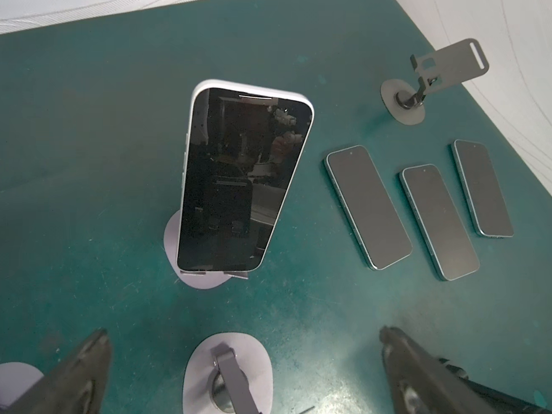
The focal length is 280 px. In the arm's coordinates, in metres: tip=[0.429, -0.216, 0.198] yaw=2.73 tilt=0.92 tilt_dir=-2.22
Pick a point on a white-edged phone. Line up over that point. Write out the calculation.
White-edged phone: pixel (249, 124)
Going straight down, the gripper lands at: (187, 330)
Offset right in the picture ≈ 0.009 m
Offset up in the picture ≈ 0.102 m
Picture right, in the arm's axes = (cos(yaw), sin(yaw)) = (cos(2.73), sin(2.73)) = (-0.916, 0.400)
Picture up, in the arm's axes = (-sin(yaw), cos(yaw)) = (-0.400, -0.916)
Move = offset right × picture right + offset up × picture up = 0.009 × (-0.916, 0.400) + 0.102 × (-0.400, -0.916) = (-0.049, -0.090) m
New position = tip + move = (0.429, -0.216) + (-0.049, -0.090) = (0.380, -0.306) m
Length of the move = √((-0.049)² + (-0.090)²) = 0.102 m
Already lined up (within 0.02 m)? 0.102 ≥ 0.02, so no
